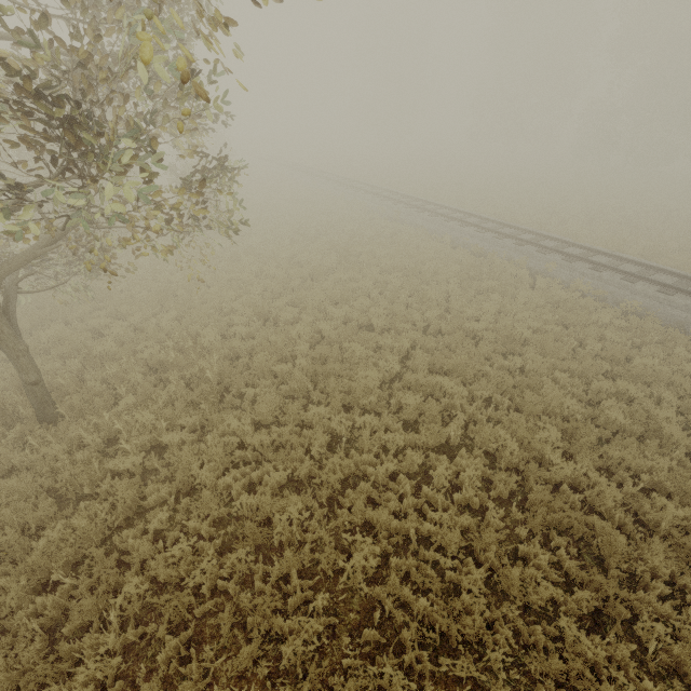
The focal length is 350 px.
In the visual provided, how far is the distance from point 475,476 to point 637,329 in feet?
27.7

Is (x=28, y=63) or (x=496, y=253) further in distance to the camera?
(x=496, y=253)

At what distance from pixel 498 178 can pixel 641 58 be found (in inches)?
728

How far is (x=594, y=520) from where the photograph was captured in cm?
604

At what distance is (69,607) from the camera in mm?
5121

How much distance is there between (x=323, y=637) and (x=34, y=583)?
440 centimetres

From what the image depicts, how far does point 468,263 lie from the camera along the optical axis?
15055 millimetres

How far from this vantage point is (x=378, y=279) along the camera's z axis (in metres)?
14.5

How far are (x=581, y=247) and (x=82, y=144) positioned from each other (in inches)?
744

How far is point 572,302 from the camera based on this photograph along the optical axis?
40.1ft

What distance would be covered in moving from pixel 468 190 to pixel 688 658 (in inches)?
1135

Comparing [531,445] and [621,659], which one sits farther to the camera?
[531,445]

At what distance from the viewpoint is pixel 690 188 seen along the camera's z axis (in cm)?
2969

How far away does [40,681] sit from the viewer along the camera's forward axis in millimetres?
4277

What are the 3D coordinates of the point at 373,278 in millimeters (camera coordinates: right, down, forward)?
(1139, -2792, 14297)

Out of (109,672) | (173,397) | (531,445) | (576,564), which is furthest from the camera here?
(173,397)

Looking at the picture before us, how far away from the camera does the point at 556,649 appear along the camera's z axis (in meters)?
4.86

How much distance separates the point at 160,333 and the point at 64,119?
7.46 metres

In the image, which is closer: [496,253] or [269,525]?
[269,525]

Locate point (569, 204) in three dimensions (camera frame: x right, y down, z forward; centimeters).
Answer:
(1618, -1018, 2495)

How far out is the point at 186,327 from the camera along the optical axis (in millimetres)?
11219

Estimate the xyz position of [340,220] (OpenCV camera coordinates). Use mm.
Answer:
(-286, -7343, 20344)

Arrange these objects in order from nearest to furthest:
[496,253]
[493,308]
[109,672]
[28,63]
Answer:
[28,63] < [109,672] < [493,308] < [496,253]
